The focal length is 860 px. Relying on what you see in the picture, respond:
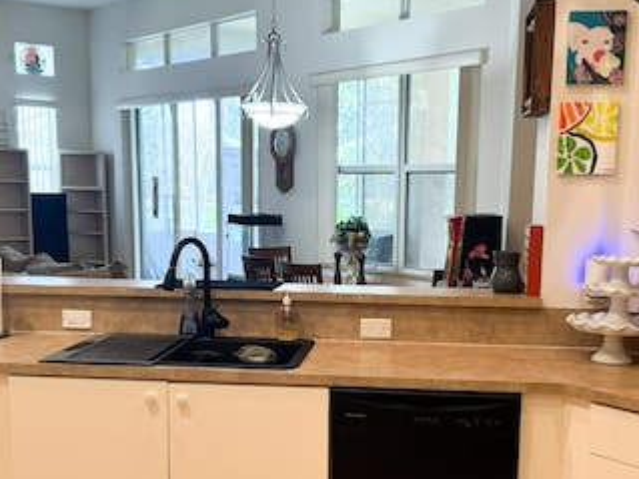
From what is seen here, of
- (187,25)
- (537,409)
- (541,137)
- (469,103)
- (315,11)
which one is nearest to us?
(537,409)

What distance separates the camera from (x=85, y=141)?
10.4 m

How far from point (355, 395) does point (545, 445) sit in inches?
23.7

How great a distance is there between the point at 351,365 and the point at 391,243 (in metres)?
4.09

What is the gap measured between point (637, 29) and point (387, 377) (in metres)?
1.43

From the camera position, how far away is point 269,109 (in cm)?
604

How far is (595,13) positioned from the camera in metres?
2.93

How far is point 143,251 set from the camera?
9.93m

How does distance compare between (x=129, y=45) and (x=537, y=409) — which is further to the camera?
(x=129, y=45)

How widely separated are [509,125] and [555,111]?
233 cm

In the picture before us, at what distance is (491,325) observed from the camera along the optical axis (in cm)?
312

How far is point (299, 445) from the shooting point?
266cm

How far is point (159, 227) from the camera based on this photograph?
964 cm

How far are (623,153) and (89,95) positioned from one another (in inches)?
335

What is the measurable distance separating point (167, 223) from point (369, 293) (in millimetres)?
6594

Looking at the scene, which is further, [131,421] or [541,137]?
[541,137]

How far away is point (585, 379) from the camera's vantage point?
259cm

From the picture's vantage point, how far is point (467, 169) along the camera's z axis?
19.7ft

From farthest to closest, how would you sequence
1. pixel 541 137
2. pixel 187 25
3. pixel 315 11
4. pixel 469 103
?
pixel 187 25 > pixel 315 11 > pixel 469 103 > pixel 541 137

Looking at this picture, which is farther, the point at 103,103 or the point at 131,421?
the point at 103,103

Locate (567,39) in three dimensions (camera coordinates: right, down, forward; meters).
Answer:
(0.84, -0.67, 2.96)

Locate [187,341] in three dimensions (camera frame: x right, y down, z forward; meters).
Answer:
(-0.47, 0.37, 3.10)

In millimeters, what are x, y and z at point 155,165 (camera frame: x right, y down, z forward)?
(-1794, -793, 9687)
